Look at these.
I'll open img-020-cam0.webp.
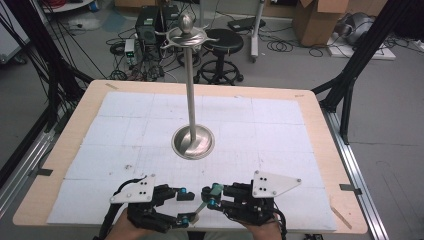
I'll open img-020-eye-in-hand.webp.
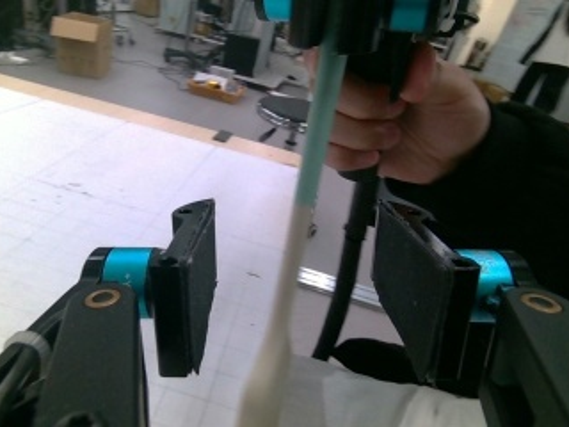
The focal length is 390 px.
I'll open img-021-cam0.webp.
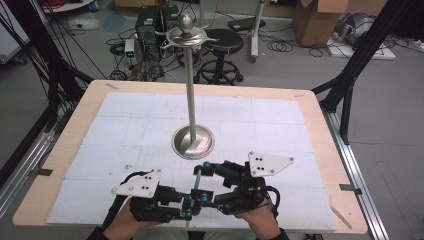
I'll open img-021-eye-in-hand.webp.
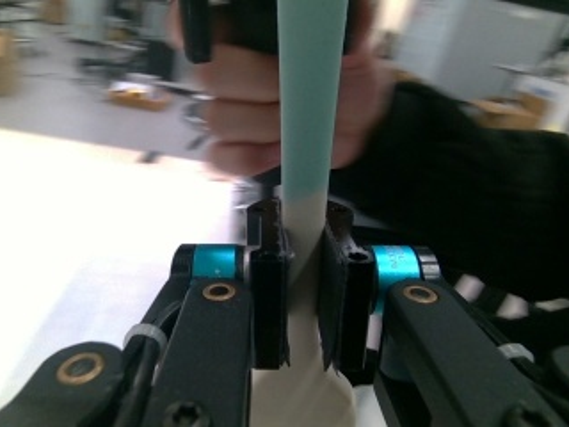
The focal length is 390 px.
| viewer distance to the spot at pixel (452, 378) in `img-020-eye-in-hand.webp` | 7.7 centimeters |
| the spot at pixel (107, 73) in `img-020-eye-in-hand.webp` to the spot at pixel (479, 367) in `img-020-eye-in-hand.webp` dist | 321.3 centimeters |
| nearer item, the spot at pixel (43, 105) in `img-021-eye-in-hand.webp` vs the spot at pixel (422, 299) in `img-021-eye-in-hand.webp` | The spot at pixel (422, 299) in `img-021-eye-in-hand.webp` |
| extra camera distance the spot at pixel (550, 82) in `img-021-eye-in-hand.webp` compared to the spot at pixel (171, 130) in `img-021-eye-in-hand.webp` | 77.9 centimeters |
